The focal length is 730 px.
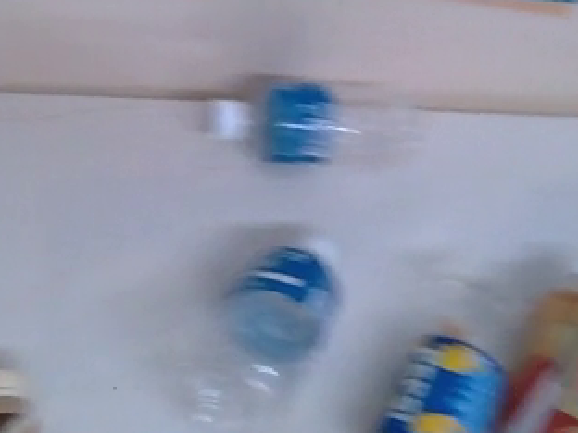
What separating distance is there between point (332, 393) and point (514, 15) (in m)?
0.336

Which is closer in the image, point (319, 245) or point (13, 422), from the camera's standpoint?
point (13, 422)

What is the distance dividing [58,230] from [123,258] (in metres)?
0.049

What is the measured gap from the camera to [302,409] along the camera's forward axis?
0.480m

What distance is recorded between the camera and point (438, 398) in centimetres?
44.8

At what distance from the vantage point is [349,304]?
1.750ft

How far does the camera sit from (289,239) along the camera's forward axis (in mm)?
548

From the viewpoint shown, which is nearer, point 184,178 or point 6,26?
point 6,26

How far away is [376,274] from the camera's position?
0.555 metres

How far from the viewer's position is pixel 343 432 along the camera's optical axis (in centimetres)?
48.1

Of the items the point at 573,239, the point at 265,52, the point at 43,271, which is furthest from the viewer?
the point at 573,239

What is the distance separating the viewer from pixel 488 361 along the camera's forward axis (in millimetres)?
471

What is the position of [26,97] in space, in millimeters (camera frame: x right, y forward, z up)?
(-206, 549, 93)

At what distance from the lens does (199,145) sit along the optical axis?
1.876 feet

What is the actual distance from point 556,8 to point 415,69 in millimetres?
121

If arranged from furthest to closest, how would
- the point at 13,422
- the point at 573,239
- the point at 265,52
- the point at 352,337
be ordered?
the point at 573,239 > the point at 265,52 > the point at 352,337 > the point at 13,422

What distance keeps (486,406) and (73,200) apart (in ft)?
0.986

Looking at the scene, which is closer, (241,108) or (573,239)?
(241,108)

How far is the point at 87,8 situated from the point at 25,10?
4.4 centimetres

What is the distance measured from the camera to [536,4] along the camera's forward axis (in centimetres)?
59.4

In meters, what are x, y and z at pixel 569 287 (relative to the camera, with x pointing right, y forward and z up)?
(0.194, 0.538, -0.048)

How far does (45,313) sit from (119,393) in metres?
0.070

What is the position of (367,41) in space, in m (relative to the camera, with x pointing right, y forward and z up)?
(0.063, 0.589, 0.142)
